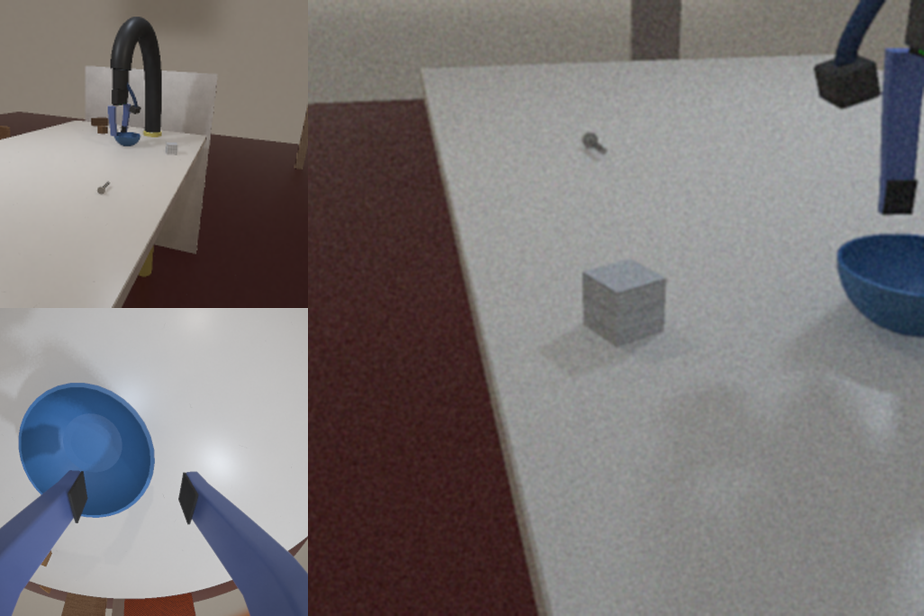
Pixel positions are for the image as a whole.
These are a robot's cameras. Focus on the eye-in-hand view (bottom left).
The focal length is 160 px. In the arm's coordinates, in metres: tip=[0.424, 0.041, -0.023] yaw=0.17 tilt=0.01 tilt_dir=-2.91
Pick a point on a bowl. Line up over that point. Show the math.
Bowl: pixel (88, 446)
Where the gripper would land: (133, 466)
Error right in the picture ≈ -0.044 m
Error up in the picture ≈ 0.014 m
Picture right, in the arm's axes = (cos(yaw), sin(yaw)) = (cos(0.17), sin(0.17)) = (0.986, 0.169)
Picture up, in the arm's axes = (-sin(yaw), cos(yaw)) = (-0.169, 0.986)
Move = error right × picture right + error up × picture up = -0.044 × (0.986, 0.169) + 0.014 × (-0.169, 0.986) = (-0.046, 0.006) m
Goal = tip + move = (0.424, 0.041) + (-0.046, 0.006) = (0.378, 0.047) m
Length of the move = √((-0.046)² + 0.006²) = 0.046 m
Lined up before the move (within 0.02 m)? 0.046 ≥ 0.02, so no
